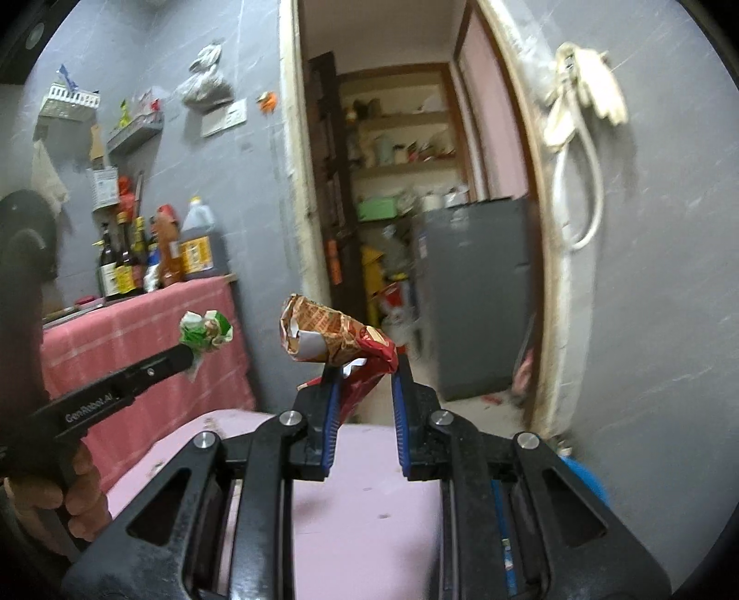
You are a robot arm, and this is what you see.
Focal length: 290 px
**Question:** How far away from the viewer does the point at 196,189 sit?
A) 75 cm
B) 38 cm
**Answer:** A

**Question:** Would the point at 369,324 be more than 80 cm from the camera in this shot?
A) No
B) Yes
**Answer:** B

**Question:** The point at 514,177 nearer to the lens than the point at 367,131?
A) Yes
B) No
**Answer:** A

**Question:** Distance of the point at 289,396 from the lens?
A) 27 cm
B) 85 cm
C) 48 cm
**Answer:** B

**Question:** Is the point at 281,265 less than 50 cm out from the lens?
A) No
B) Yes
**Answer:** A

